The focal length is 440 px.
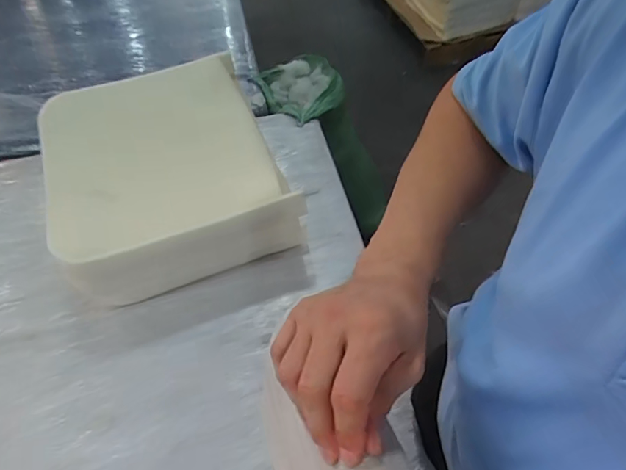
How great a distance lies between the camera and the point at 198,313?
82.4 cm

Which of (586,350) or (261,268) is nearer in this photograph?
(586,350)

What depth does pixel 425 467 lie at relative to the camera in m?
0.673

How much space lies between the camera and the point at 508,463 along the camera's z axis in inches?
11.28

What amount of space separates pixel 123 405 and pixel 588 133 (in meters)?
0.752

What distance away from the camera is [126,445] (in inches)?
27.55

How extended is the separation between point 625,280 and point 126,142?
1.109m

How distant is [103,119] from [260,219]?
0.519m

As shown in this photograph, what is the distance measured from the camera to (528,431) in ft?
0.848

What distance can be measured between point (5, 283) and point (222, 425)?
1.768ft

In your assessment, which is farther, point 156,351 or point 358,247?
point 358,247

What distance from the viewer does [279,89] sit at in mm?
1257

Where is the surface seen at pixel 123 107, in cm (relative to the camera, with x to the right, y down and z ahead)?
(-43.2, -29.0, 101.1)

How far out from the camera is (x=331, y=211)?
0.963 m

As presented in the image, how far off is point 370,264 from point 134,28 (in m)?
1.451

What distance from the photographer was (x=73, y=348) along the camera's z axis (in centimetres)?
79.9

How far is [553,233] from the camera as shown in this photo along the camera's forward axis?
0.251 m

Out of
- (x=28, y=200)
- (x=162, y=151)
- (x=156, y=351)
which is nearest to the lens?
(x=156, y=351)

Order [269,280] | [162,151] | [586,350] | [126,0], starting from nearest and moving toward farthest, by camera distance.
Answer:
[586,350], [269,280], [162,151], [126,0]

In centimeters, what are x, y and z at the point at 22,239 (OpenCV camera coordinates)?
(-63.1, 0.9, 96.4)

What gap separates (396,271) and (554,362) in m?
0.130

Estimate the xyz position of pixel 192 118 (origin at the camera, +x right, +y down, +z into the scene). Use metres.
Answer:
(-0.296, -0.285, 1.086)

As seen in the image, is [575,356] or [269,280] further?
[269,280]
